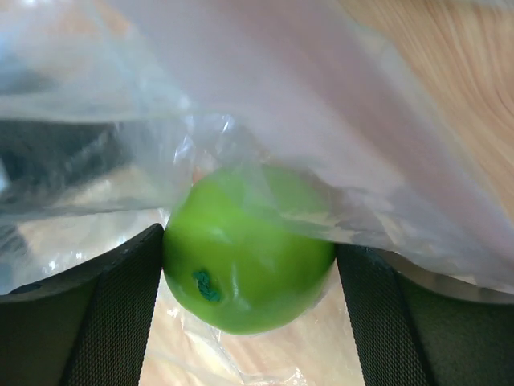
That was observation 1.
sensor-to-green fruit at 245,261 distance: 4.3 inches
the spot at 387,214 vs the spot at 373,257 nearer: The spot at 373,257
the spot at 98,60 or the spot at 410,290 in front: The spot at 410,290
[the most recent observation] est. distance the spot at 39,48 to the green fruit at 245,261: 10.0 inches
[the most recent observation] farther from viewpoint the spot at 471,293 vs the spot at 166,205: The spot at 166,205
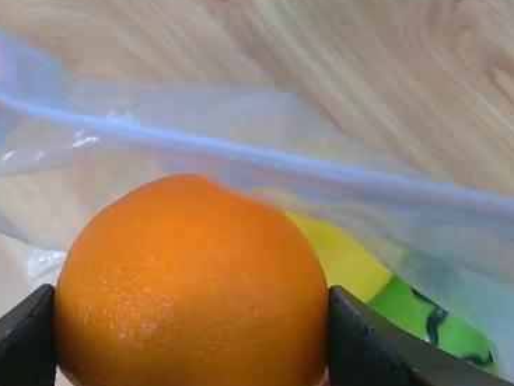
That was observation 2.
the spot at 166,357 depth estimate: 4.4 inches
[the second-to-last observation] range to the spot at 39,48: 9.6 inches
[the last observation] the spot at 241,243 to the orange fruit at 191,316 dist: 0.8 inches
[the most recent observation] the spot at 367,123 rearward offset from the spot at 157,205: 8.1 inches
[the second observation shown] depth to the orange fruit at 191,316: 4.5 inches
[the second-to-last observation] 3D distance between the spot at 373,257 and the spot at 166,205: 5.8 inches
